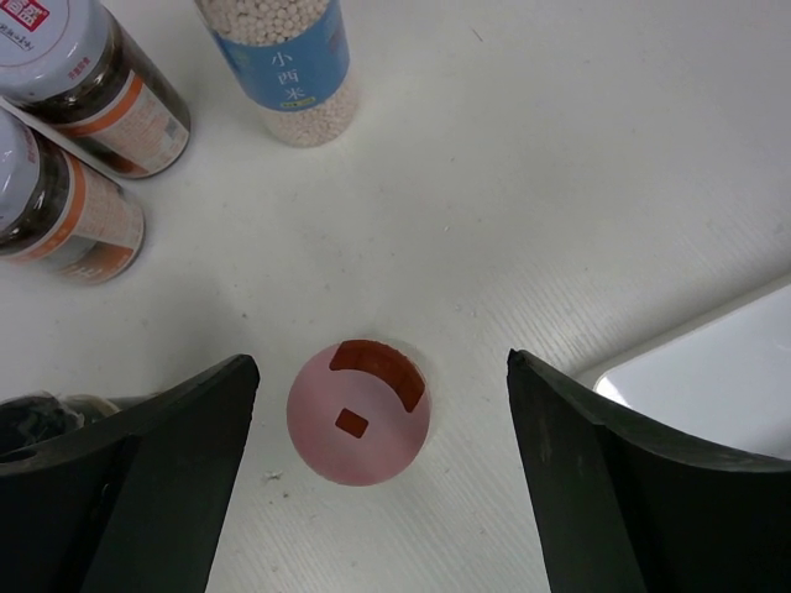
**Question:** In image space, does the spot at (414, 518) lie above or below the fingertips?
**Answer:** below

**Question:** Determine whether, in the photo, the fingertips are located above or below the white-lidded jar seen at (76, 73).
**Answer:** below

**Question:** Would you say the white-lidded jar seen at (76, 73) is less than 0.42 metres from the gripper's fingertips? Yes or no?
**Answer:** yes

